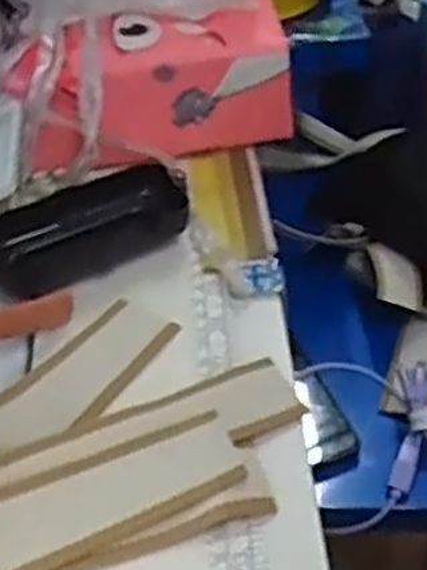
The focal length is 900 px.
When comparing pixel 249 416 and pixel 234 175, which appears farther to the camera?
pixel 234 175

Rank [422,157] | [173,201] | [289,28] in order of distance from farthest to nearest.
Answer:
[422,157]
[289,28]
[173,201]

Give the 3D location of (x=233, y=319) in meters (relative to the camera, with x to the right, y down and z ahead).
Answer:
(0.010, 0.017, 0.447)

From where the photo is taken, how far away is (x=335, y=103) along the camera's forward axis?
81.6 cm

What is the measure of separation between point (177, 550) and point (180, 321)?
0.13 meters

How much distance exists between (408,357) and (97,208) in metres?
0.27

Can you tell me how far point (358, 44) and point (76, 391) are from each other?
0.33 meters

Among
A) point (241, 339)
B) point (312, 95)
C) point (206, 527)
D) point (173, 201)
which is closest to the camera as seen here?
point (206, 527)

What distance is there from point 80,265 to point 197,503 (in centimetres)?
16.5

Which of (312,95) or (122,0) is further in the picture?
(312,95)

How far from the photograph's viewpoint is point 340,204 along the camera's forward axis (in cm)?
70.4

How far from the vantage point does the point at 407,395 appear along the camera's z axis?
0.57 meters

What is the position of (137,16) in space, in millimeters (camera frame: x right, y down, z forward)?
(-43, -152, 504)

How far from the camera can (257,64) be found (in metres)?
0.50

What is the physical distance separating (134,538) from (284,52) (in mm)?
278

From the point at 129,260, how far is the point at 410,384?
0.21 meters

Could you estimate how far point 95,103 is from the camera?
472mm

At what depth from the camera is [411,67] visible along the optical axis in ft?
2.57

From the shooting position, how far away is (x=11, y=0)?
491 millimetres

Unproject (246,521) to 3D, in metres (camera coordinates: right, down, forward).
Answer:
(0.014, 0.094, 0.360)

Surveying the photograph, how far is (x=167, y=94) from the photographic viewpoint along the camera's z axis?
0.51 m

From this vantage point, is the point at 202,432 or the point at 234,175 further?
the point at 234,175

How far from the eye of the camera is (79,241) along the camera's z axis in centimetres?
48.7
